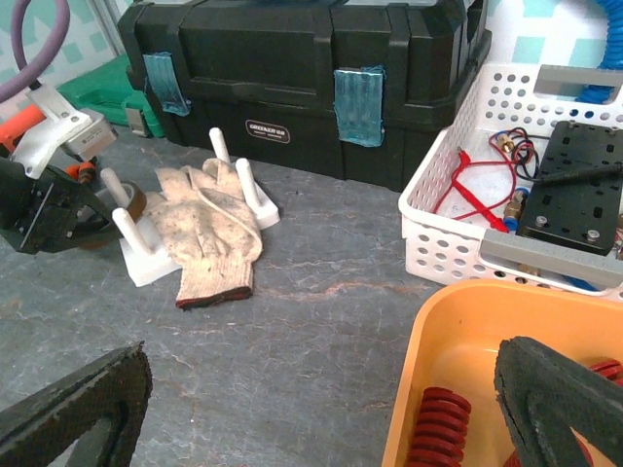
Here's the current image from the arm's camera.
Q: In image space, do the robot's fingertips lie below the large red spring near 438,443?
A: No.
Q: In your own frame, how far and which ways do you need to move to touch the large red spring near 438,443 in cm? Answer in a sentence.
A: Expressed in the hand's own frame, the displacement to the large red spring near 438,443 is 7 cm to the right, 13 cm down and 7 cm forward.
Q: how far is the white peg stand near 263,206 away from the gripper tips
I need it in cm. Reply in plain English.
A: Distance from the fingertips to the white peg stand near 263,206: 32 cm.
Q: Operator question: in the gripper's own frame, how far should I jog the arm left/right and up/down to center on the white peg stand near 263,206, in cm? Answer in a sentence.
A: To center the white peg stand near 263,206 on the tool axis, the gripper moves 5 cm to the left and 8 cm down.
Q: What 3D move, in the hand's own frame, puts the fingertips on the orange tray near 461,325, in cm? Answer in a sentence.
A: The hand-frame displacement from the fingertips to the orange tray near 461,325 is 10 cm to the right, 10 cm down and 14 cm forward.
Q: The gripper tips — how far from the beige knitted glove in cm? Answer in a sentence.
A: Right now, the beige knitted glove is 31 cm from the gripper tips.
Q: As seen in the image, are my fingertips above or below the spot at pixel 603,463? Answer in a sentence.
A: The fingertips appear above the spot at pixel 603,463 in the image.
